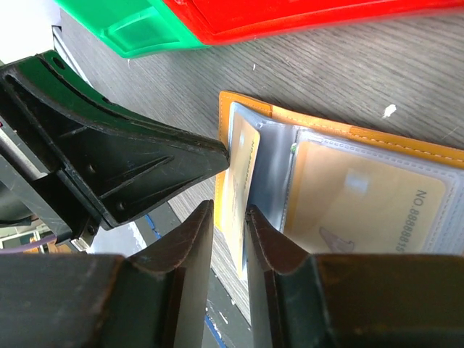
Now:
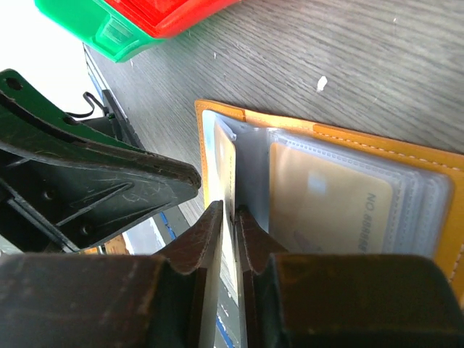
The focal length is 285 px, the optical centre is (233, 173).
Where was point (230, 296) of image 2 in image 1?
[233, 303]
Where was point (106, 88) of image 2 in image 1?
[84, 79]
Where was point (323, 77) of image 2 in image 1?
[392, 105]
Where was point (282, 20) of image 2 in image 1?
[350, 46]
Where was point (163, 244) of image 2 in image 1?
[144, 247]
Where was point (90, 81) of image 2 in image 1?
hidden
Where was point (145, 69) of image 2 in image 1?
[148, 67]
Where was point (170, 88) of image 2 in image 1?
[182, 90]
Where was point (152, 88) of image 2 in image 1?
[156, 87]
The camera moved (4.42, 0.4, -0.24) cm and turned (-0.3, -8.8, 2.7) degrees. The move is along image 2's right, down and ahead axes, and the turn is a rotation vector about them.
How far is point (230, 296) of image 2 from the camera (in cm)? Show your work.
In image 1: (233, 303)
Lens distortion: small
Without the rotation = (233, 303) rotated by (0.3, 8.8, -2.7) degrees = (283, 302)
Shift in x = 283 - 230 = 53 px
Pixels from centre = 283 - 233 = 50 px
Depth = (focal length * move right - pixels from centre * move ahead) / shift = (285 * 4.42 - 50 * (-0.24)) / 53 = (1259.7 - (-12)) / 53 = 1271.7 / 53 = 24.0 cm
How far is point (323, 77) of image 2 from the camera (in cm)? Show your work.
In image 1: (392, 105)
Lens distortion: small
Without the rotation = (392, 105) rotated by (0.3, 8.8, -2.7) degrees = (452, 87)
Shift in x = 452 - 323 = 129 px
Pixels from centre = 452 - 233 = 219 px
Depth = (focal length * move right - pixels from centre * move ahead) / shift = (285 * 4.42 - 219 * (-0.24)) / 129 = (1259.7 - (-52.56)) / 129 = 1312.26 / 129 = 10.2 cm
